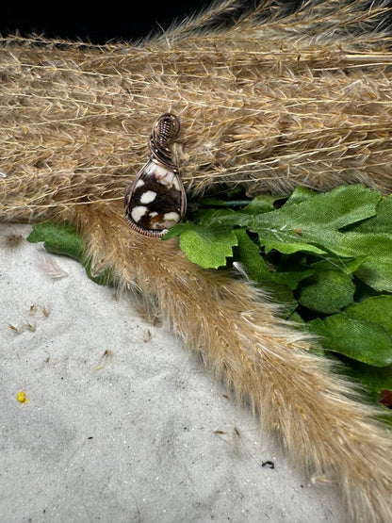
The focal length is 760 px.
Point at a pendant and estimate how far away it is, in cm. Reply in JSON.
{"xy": [156, 186], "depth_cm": 30.8}
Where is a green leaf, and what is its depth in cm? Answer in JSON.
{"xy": [316, 221], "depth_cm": 30.4}
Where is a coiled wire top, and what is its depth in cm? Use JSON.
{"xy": [162, 138], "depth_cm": 30.7}
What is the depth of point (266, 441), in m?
0.28
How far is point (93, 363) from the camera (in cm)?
30.7
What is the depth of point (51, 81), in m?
0.34
